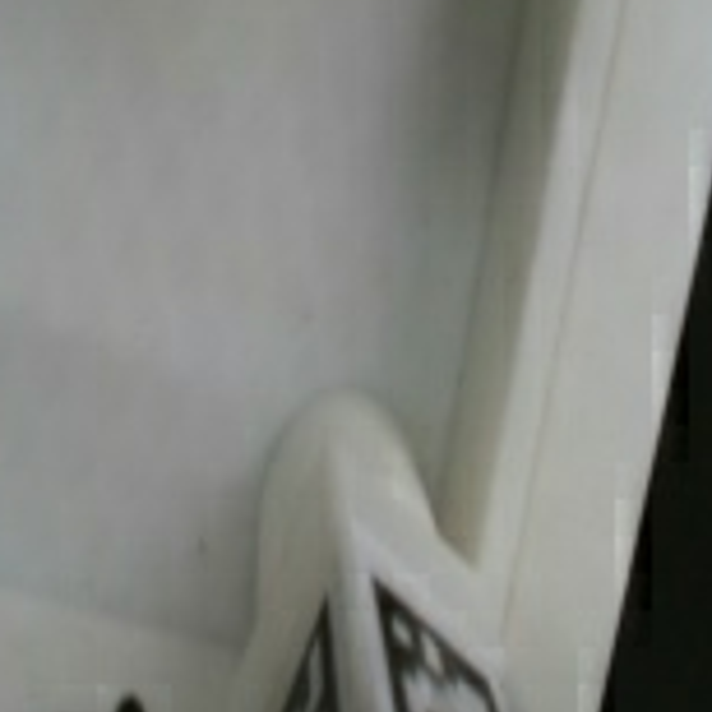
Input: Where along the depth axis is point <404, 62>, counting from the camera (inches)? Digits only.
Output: 5.3
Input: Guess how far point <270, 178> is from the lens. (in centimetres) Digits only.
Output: 13.4
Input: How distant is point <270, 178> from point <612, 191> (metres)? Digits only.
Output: 0.060
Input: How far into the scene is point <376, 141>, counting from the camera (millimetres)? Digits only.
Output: 135
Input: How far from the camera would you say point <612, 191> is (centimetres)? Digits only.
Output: 11.6
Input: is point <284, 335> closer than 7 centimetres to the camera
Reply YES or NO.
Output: NO
